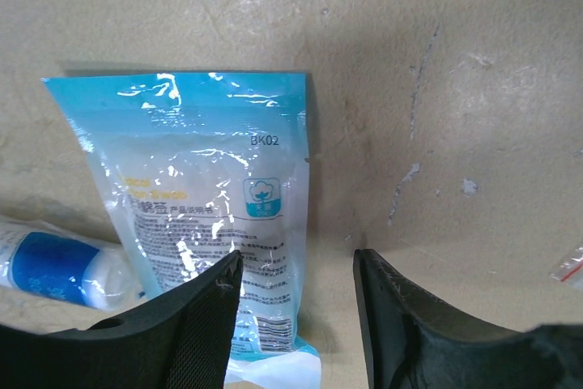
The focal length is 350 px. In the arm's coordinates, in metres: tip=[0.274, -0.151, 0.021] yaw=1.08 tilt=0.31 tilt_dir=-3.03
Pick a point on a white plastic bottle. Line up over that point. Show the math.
White plastic bottle: pixel (66, 267)
Spot straight below the gripper: (305, 256)
Gap right in the image ~ -0.104 m
Gap up in the image ~ -0.008 m
Image right, in the arm's axes = (cos(yaw), sin(yaw)) = (cos(1.08), sin(1.08)) = (0.471, 0.882)
Image up, in the arm's axes = (-sin(yaw), cos(yaw)) = (-0.882, 0.471)
Move = gap right * image right + gap up * image up = -0.104 * (0.471, 0.882) + (-0.008) * (-0.882, 0.471) = (-0.042, -0.095) m
Goal = tip + move = (0.274, -0.151) + (-0.042, -0.095) = (0.232, -0.246) m
Distance to move = sqrt((-0.042)**2 + (-0.095)**2) = 0.104 m
Already lined up (within 0.02 m)? 0.104 >= 0.02, so no
